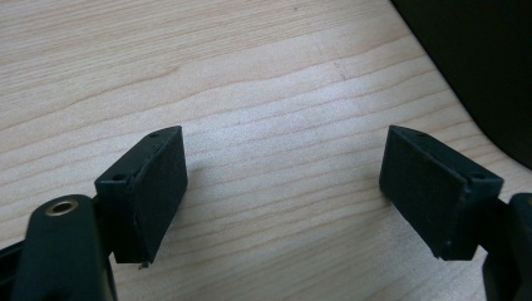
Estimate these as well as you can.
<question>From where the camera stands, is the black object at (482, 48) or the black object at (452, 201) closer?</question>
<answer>The black object at (452, 201).</answer>
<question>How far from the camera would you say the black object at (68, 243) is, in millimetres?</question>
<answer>54 millimeters.</answer>
